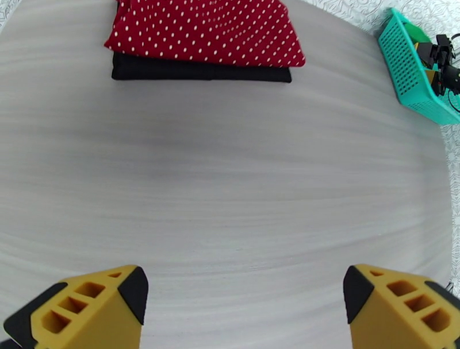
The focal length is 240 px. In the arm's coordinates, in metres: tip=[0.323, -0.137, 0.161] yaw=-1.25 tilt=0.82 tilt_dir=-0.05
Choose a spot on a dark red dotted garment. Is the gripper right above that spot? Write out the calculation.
Dark red dotted garment: at (207, 31)
Spot straight below the gripper: (183, 255)
Gap right in the image ≈ -0.002 m
Gap up in the image ≈ 0.241 m
Image right, in the arm's axes = (cos(yaw), sin(yaw)) = (cos(-1.25), sin(-1.25)) = (0.315, -0.949)
Image up, in the arm's axes = (-sin(yaw), cos(yaw)) = (0.949, 0.315)
Move = gap right × image right + gap up × image up = -0.002 × (0.315, -0.949) + 0.241 × (0.949, 0.315) = (0.228, 0.078) m
Target = tip + move = (0.323, -0.137) + (0.228, 0.078) = (0.551, -0.059) m
Length of the move = √(0.228² + 0.078²) = 0.241 m
Lined up (within 0.02 m)? 0.241 ≥ 0.02, so no
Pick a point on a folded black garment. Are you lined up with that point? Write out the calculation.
Folded black garment: at (201, 72)
Spot straight below the gripper: (183, 255)
Gap right in the image ≈ 0.003 m
Gap up in the image ≈ 0.199 m
Image right, in the arm's axes = (cos(yaw), sin(yaw)) = (cos(-1.25), sin(-1.25)) = (0.315, -0.949)
Image up, in the arm's axes = (-sin(yaw), cos(yaw)) = (0.949, 0.315)
Move = gap right × image right + gap up × image up = 0.003 × (0.315, -0.949) + 0.199 × (0.949, 0.315) = (0.190, 0.060) m
Target = tip + move = (0.323, -0.137) + (0.190, 0.060) = (0.513, -0.077) m
Length of the move = √(0.190² + 0.060²) = 0.199 m
Lined up (within 0.02 m)? 0.199 ≥ 0.02, so no
